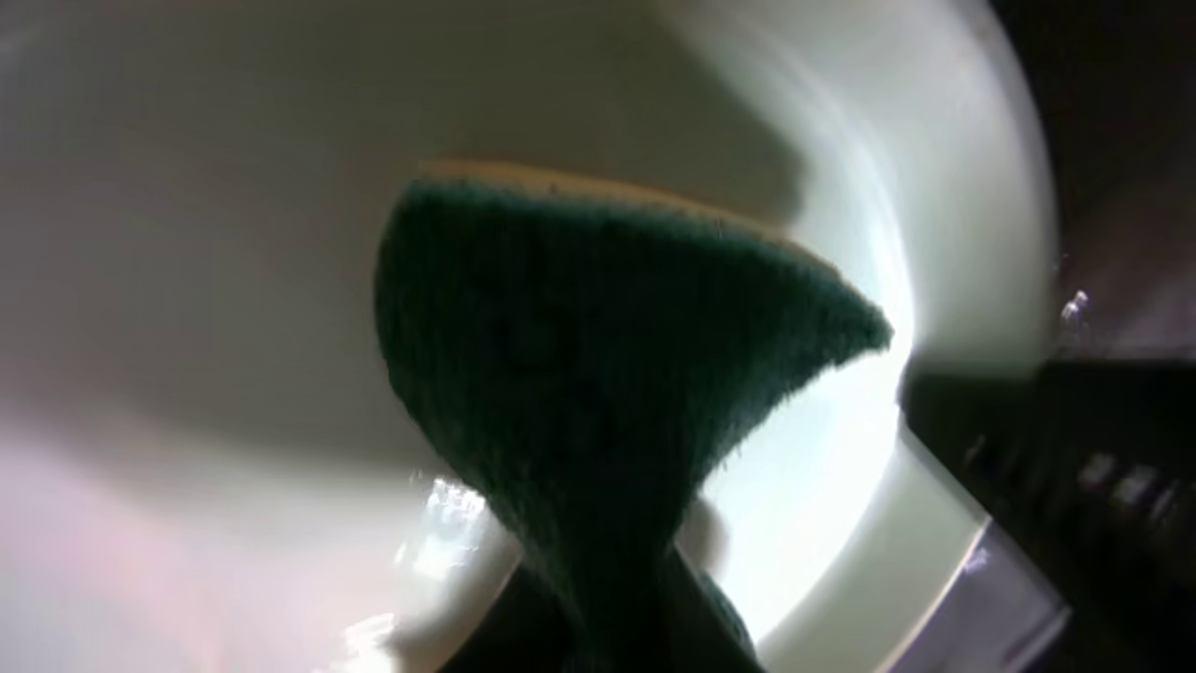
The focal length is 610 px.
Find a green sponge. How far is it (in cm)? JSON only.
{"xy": [608, 324], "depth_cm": 6.9}
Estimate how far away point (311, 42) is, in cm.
7.2
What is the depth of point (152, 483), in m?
0.091
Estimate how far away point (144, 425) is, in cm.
8.8
